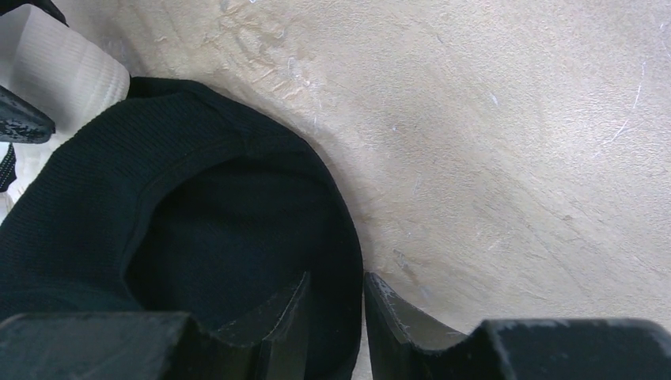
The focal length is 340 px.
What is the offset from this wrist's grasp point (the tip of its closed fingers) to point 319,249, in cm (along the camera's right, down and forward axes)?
(-0.8, -1.1, 0.7)

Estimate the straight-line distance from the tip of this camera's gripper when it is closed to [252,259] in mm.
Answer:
41

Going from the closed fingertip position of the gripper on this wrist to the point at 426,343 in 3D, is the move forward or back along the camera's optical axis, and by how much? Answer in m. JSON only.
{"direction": "back", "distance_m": 0.078}

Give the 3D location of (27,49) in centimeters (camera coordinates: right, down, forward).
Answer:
(-10.8, -5.0, 11.7)

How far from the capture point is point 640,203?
12.9 cm

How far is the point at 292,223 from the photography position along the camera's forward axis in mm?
154

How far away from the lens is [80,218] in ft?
0.48

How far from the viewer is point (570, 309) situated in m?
0.14

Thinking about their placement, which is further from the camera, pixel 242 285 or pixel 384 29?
pixel 242 285

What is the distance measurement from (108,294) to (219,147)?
9.7 cm

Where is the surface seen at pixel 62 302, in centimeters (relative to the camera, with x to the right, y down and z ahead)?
(-14.0, 5.4, 17.0)

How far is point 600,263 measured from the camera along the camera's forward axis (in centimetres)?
13.5

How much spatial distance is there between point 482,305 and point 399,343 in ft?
0.31

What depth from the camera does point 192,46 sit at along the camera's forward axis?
153mm

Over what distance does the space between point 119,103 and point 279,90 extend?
2.53 inches

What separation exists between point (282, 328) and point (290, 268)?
3.05 inches

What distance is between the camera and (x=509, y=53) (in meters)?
0.13

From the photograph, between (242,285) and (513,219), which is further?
(242,285)

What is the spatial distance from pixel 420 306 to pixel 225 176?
104 millimetres

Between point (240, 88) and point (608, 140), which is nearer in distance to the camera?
point (608, 140)

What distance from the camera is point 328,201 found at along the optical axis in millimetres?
151

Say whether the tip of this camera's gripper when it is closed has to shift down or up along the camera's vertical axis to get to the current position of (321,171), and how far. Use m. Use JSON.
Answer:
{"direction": "up", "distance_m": 0.046}

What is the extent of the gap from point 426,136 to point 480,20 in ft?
0.16

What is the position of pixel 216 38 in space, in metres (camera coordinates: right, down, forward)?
(-0.055, -0.069, 0.151)

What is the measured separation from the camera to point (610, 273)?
135 mm
